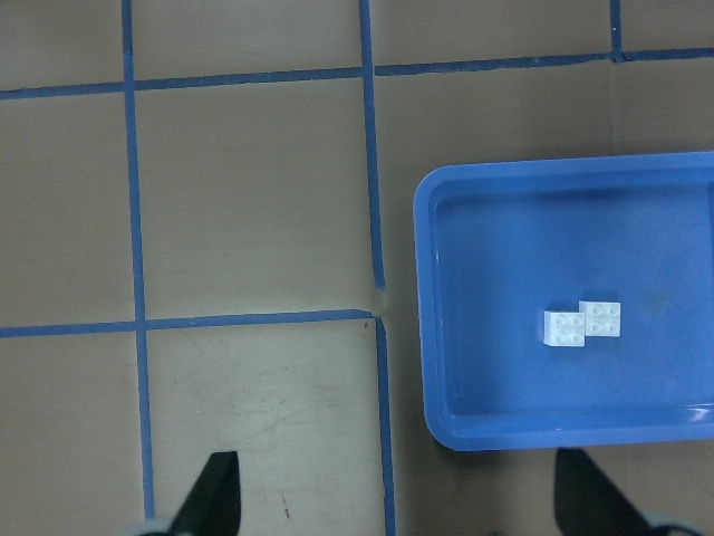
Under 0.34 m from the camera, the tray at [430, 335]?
No
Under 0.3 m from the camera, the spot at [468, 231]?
No
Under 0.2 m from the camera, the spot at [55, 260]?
No
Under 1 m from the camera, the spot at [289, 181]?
Yes
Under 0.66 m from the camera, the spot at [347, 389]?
Yes
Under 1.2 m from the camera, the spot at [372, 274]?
Yes
